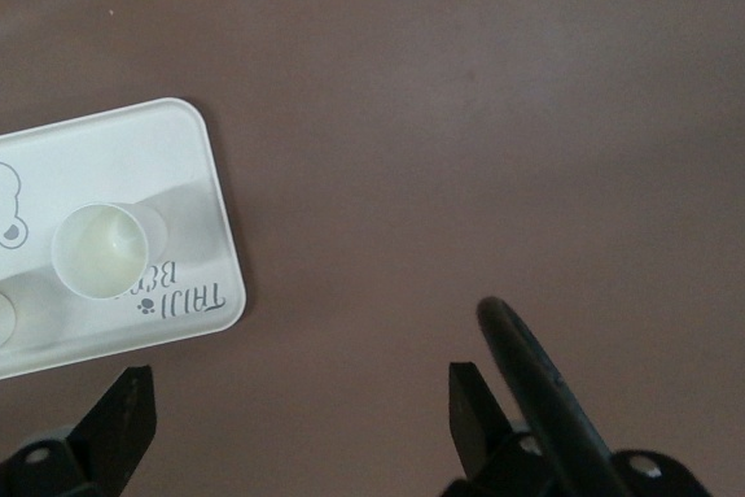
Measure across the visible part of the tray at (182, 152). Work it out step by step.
Physical span ~ 22.4 cm
Opposite edges: (31, 128), (84, 360)
Span in pixels = sqrt((84 - 31)**2 + (360 - 128)**2) = 238 px
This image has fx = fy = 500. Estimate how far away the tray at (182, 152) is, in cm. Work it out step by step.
Distance from the camera = focal length * physical span / span in pixels = 500 * 22.4 / 238 = 47.1 cm
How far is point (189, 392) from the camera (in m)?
0.48
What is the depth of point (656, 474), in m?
0.09
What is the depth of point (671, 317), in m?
0.48
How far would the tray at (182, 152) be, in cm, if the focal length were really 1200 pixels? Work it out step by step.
Distance from the camera = focal length * physical span / span in pixels = 1200 * 22.4 / 238 = 112.9 cm
